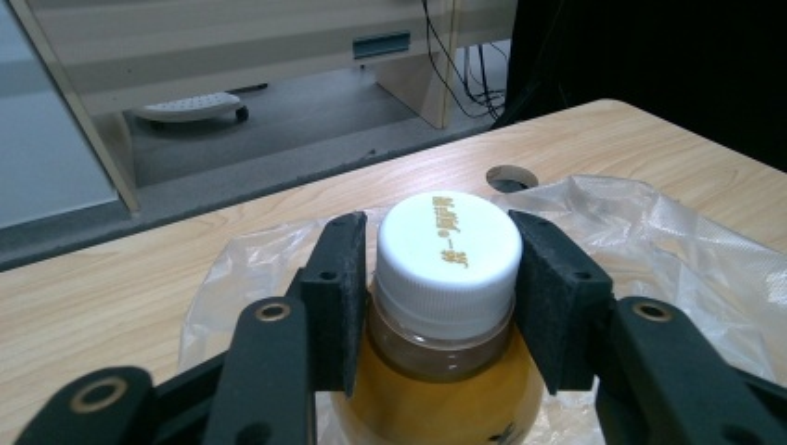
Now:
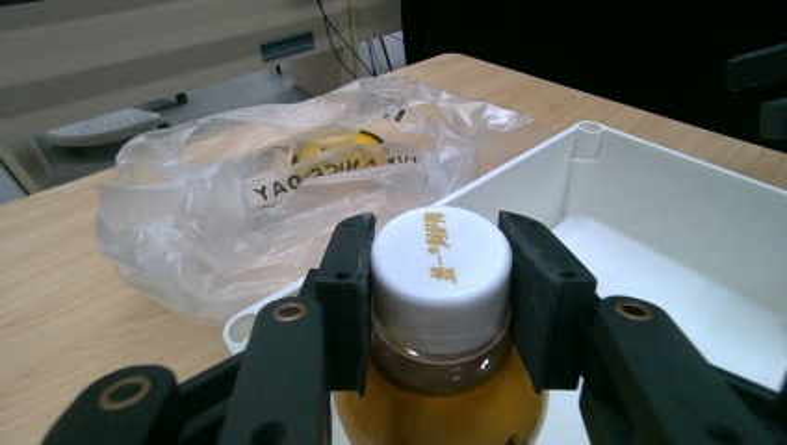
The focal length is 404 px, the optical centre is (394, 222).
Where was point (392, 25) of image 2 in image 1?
[497, 33]
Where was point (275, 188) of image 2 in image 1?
hidden
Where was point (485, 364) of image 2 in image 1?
moved
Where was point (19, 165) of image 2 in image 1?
[100, 141]
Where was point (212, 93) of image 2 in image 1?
[293, 81]
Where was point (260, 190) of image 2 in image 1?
hidden
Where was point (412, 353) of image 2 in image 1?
moved
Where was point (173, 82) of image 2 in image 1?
[260, 72]
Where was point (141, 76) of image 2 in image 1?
[229, 63]
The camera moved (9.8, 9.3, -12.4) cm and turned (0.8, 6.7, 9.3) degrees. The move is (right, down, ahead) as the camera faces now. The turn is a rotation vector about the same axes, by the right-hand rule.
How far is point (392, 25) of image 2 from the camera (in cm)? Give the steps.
In image 1: (497, 33)
Lens distortion: small
Corrected for the turn = (497, 33) rotated by (-0.8, -6.7, -9.3) degrees = (417, 33)
Parallax in x = 417 - 392 = 25 px
Pixels from centre = 417 - 394 = 23 px
Depth = (focal length * move right - pixels from centre * move ahead) / parallax = (404 * 9.8 - 23 * (-12.4)) / 25 = (3959.2 - (-285.2)) / 25 = 4244.4 / 25 = 169.8 cm
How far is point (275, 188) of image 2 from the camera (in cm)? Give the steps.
In image 1: hidden, so can't triangulate
Estimated depth: about 35.0 cm
